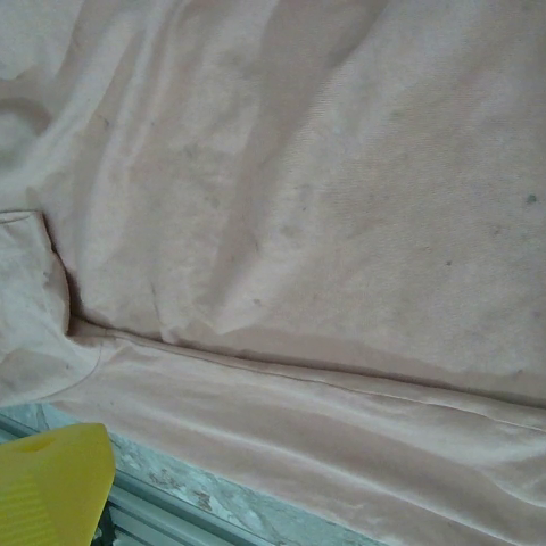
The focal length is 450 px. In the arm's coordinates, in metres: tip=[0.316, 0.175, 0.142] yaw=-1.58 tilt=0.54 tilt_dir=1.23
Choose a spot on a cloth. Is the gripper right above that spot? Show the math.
Cloth: at (422, 196)
Where the gripper would land: (467, 283)
Gap right in the image ≈ -0.022 m
Gap up in the image ≈ 0.038 m
Image right, in the arm's axes = (cos(yaw), sin(yaw)) = (cos(-1.58), sin(-1.58)) = (-0.009, -1.000)
Image up, in the arm's axes = (-sin(yaw), cos(yaw)) = (1.000, -0.009)
Move = gap right × image right + gap up × image up = -0.022 × (-0.009, -1.000) + 0.038 × (1.000, -0.009) = (0.038, 0.022) m
New position = tip + move = (0.316, 0.175) + (0.038, 0.022) = (0.354, 0.197) m
Length of the move = √(0.038² + 0.022²) = 0.044 m
Lined up (within 0.02 m)? 0.044 ≥ 0.02, so no
